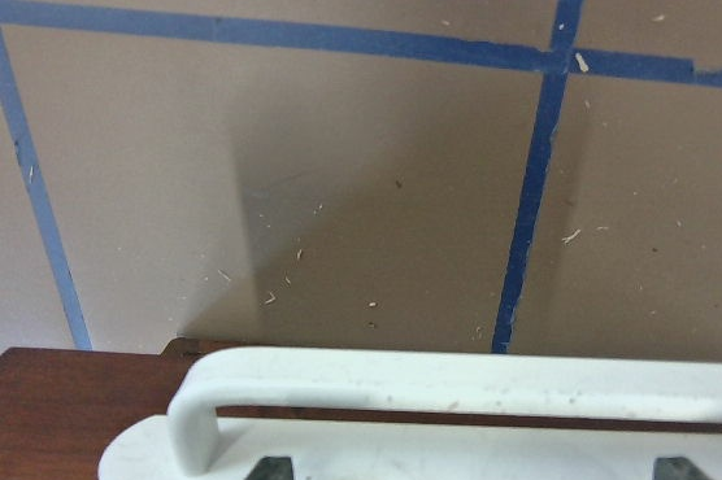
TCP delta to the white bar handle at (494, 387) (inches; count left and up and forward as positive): [-0.2, 0.9, -0.4]
